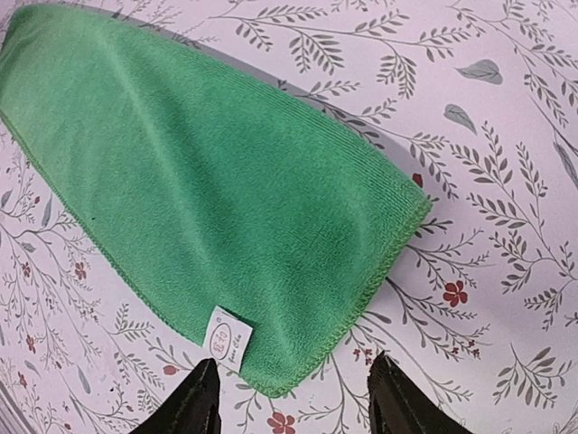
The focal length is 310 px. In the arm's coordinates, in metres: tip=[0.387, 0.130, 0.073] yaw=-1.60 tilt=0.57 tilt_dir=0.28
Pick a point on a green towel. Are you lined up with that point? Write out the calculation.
Green towel: pixel (219, 192)
Where the gripper would land: (314, 328)
Offset right in the picture ≈ -0.051 m
Offset up in the picture ≈ 0.074 m
Picture right, in the arm's axes = (cos(yaw), sin(yaw)) = (cos(-1.60), sin(-1.60)) = (-0.029, -1.000)
Picture up, in the arm's axes = (-sin(yaw), cos(yaw)) = (1.000, -0.029)
Move = offset right × picture right + offset up × picture up = -0.051 × (-0.029, -1.000) + 0.074 × (1.000, -0.029) = (0.075, 0.049) m
New position = tip + move = (0.387, 0.130) + (0.075, 0.049) = (0.462, 0.179) m
Length of the move = √(0.075² + 0.049²) = 0.090 m
Lined up (within 0.02 m)? 0.090 ≥ 0.02, so no
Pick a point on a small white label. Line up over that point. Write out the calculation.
Small white label: pixel (228, 334)
Where the gripper would land: (314, 328)
Offset right in the picture ≈ -0.047 m
Offset up in the picture ≈ -0.006 m
Picture right, in the arm's axes = (cos(yaw), sin(yaw)) = (cos(-1.60), sin(-1.60)) = (-0.029, -1.000)
Picture up, in the arm's axes = (-sin(yaw), cos(yaw)) = (1.000, -0.029)
Move = offset right × picture right + offset up × picture up = -0.047 × (-0.029, -1.000) + (-0.006) × (1.000, -0.029) = (-0.005, 0.047) m
New position = tip + move = (0.387, 0.130) + (-0.005, 0.047) = (0.382, 0.177) m
Length of the move = √((-0.005)² + 0.047²) = 0.047 m
Lined up before the move (within 0.02 m)? 0.047 ≥ 0.02, so no
